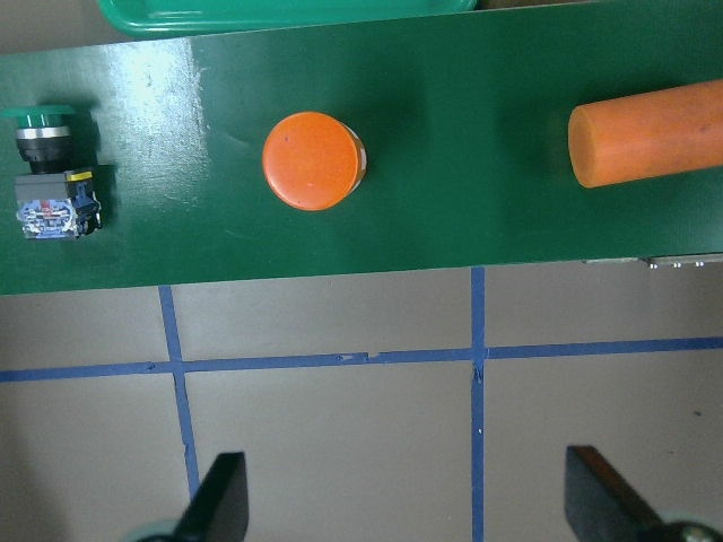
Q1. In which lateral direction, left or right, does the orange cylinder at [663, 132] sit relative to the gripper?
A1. Right.

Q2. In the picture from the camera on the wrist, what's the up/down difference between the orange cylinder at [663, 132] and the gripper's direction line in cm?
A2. Up 11.6 centimetres.

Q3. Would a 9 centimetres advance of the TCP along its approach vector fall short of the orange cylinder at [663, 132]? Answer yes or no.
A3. Yes.

